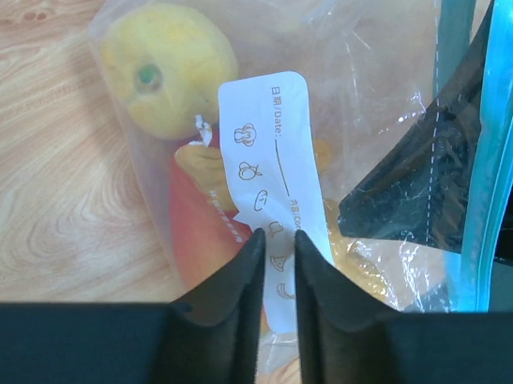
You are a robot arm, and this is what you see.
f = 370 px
If the arm reached for the image centre instead of the round yellow fruit @ (x=168, y=59), which way would it need to shift to reach the round yellow fruit @ (x=168, y=59), left or right?
a: right
b: left
b
If the left side of the image is trimmed away right up to the gripper, is the round yellow fruit @ (x=168, y=59) removed?
a: no
b: yes
b
